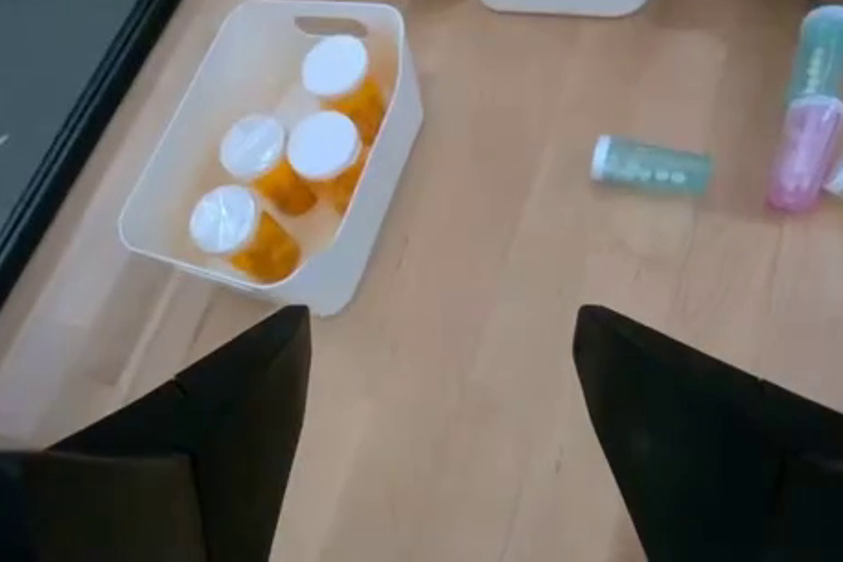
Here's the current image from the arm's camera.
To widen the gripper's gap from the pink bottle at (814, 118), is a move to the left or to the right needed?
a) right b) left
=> b
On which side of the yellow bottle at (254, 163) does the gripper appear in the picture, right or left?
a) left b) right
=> b
